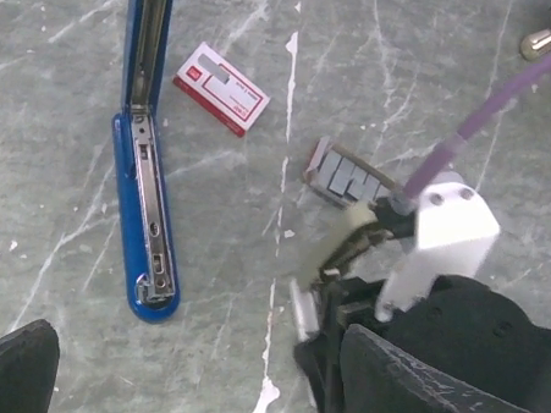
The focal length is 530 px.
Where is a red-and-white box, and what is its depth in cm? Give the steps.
Pixel: (210, 80)
Edges: (187, 61), (257, 119)
Size in the image = sqrt((257 - 187)^2 + (119 - 61)^2) = 91 px
Actual size: about 6.8 cm
Distance = focal length * actual size / size in the image = 530 * 6.8 / 91 = 39.6 cm
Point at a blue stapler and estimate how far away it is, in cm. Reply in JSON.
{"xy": [149, 259], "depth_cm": 36.1}
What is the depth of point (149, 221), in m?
0.364
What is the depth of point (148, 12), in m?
0.305
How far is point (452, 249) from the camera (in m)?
0.263
